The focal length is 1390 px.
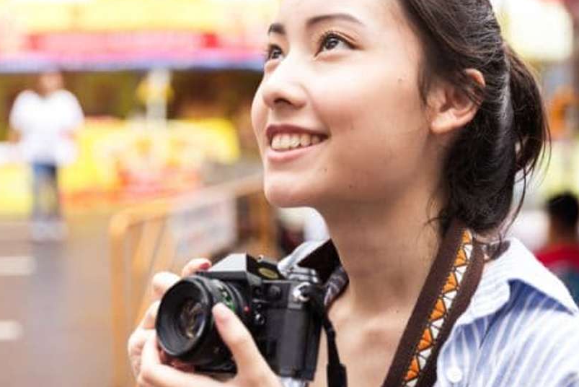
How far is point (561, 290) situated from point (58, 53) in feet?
72.4

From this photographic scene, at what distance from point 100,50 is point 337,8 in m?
21.8

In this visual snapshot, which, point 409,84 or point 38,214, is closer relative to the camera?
point 409,84

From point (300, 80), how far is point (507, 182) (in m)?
0.34

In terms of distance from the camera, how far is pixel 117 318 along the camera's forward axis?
747cm

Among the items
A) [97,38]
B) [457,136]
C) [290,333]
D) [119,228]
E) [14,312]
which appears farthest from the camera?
[97,38]

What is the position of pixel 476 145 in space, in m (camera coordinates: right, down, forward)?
(0.24, -0.06, 1.78)

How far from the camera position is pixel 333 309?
6.11 feet

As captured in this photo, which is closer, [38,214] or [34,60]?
[38,214]

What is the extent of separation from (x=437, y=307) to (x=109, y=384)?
7467 millimetres

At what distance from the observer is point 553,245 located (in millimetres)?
7146

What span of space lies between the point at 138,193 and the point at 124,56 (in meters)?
2.33

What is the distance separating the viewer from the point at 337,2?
1.65 m

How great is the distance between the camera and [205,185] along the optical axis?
1177 centimetres

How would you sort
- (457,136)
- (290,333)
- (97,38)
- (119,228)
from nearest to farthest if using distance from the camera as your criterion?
(290,333)
(457,136)
(119,228)
(97,38)

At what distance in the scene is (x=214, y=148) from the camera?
75.2 feet

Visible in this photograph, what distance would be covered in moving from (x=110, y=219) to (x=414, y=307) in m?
18.9

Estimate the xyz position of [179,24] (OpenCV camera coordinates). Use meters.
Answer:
(-1.82, -2.80, 23.26)

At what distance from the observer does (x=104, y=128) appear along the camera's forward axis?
75.4ft

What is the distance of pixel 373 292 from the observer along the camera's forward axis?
178cm

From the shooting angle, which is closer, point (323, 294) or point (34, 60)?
point (323, 294)

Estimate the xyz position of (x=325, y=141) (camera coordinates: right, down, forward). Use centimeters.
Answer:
(4, -6, 163)

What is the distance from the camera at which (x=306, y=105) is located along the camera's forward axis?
1.62 m
